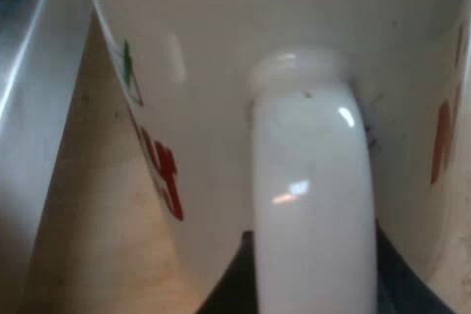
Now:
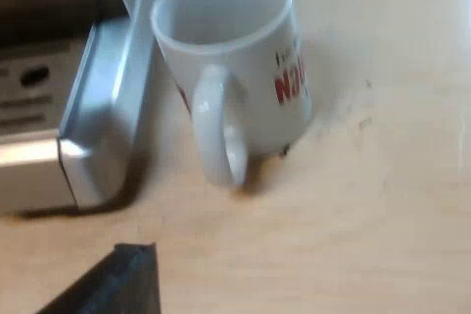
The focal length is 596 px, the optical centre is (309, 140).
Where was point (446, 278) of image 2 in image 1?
out of view
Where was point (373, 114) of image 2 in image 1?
out of view
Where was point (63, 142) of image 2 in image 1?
out of view
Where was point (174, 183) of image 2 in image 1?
out of view
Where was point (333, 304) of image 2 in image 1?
out of view
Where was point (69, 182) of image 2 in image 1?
out of view
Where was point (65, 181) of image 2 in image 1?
out of view
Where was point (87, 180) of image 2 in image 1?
out of view
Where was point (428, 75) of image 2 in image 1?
out of view
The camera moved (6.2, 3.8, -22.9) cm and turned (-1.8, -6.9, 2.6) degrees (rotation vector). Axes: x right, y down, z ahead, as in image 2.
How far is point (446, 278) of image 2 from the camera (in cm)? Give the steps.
In image 1: out of view, so can't triangulate
Depth ≈ 31.9 cm
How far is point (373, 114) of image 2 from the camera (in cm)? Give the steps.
In image 1: out of view, so can't triangulate
Depth ≈ 40.6 cm
